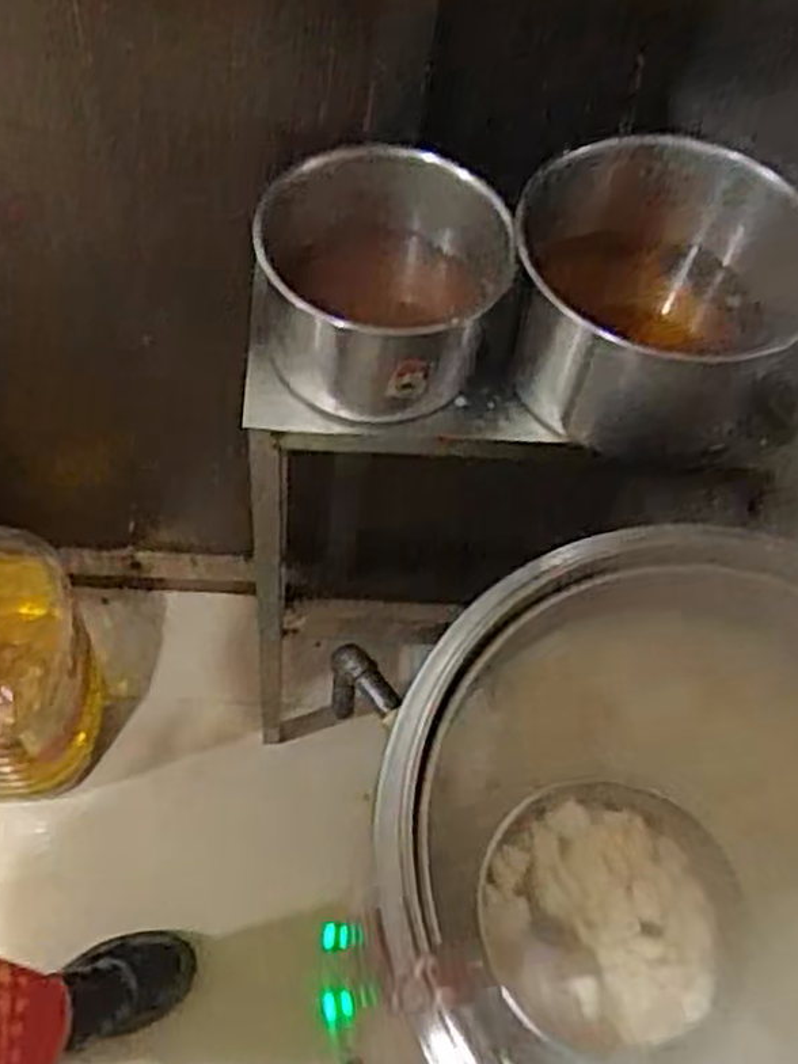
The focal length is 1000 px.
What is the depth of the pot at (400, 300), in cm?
80.1
